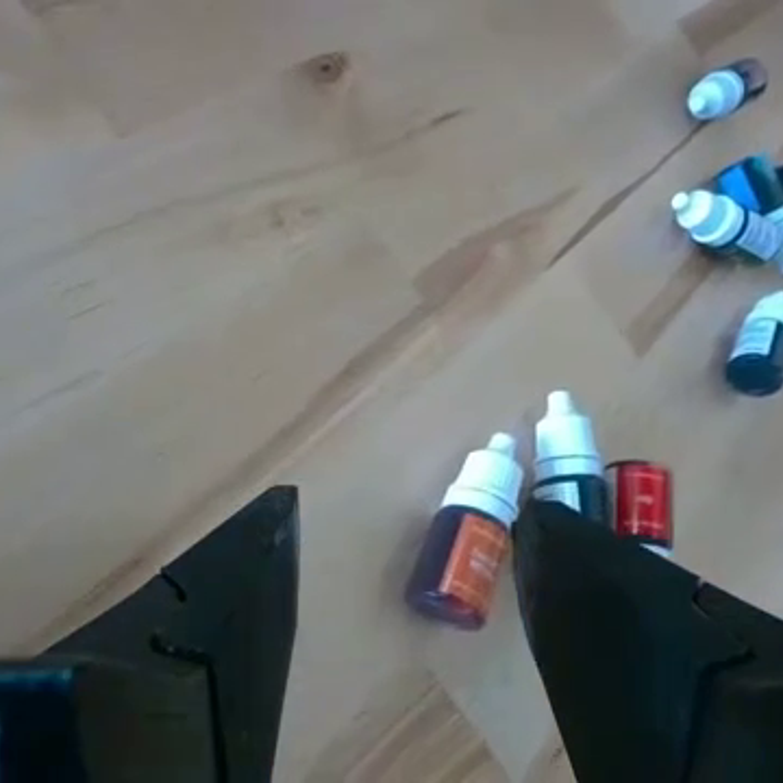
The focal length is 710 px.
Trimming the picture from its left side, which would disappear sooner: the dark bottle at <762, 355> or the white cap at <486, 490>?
the white cap
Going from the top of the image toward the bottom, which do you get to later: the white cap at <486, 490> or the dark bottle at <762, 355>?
the white cap
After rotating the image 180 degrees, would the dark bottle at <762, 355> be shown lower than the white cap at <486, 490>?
yes
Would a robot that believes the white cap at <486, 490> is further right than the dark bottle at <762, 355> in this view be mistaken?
yes
